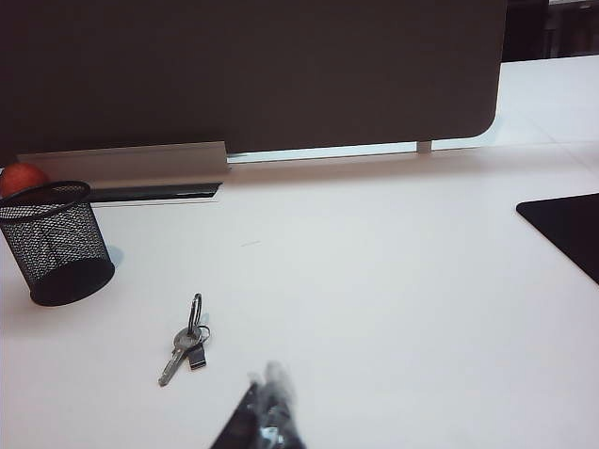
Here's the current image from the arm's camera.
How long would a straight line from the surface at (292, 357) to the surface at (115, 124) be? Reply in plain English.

The distance is about 56.3cm.

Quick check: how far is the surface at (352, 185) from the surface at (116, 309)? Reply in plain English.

They're about 35.1cm apart.

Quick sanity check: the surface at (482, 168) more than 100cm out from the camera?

No

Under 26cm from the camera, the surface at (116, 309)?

No

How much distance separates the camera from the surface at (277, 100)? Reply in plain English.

About 67.0cm.

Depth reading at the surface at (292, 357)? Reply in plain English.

The camera is 33.5cm from the surface at (292, 357).

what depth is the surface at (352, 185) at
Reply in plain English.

Looks like 61.7cm.

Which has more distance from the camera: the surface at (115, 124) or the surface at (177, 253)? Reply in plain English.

The more distant is the surface at (115, 124).

